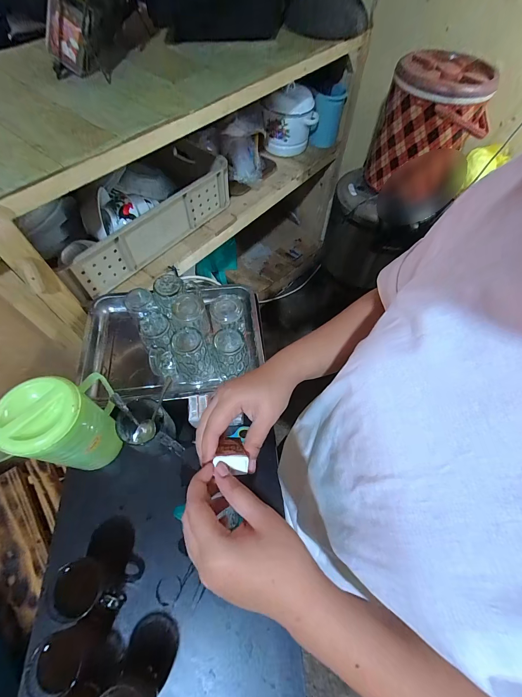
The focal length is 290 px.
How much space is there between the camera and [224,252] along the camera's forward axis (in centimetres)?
144.9

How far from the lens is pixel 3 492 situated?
2.041 ft

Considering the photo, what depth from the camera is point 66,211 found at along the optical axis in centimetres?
76.0

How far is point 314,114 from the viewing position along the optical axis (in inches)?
42.46

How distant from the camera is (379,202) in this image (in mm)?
983

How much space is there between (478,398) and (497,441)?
0.025m

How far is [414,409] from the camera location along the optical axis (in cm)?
20.8

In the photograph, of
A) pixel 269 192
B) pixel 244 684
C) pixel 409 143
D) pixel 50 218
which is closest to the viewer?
pixel 244 684

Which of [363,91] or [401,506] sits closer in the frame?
[401,506]

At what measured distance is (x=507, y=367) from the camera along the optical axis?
0.170 metres

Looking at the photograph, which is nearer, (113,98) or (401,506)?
(401,506)

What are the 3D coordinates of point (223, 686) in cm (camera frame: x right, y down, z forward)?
(-5.3, 47.9, 41.8)

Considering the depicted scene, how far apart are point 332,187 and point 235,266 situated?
1.990 ft

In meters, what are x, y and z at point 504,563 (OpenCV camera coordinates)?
(0.125, 0.111, 0.151)

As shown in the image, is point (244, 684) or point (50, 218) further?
point (50, 218)

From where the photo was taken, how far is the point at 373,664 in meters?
0.214

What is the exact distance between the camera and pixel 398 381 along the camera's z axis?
22.1 centimetres

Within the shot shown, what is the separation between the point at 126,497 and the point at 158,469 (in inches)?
2.66

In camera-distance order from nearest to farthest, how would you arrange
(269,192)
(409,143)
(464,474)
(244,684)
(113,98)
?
(464,474), (244,684), (113,98), (409,143), (269,192)

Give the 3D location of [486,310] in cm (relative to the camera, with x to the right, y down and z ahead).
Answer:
(14.3, -2.4, 18.7)

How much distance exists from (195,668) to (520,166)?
0.680 metres

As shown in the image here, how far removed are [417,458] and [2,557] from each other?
0.788m

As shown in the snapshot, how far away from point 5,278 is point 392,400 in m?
0.694
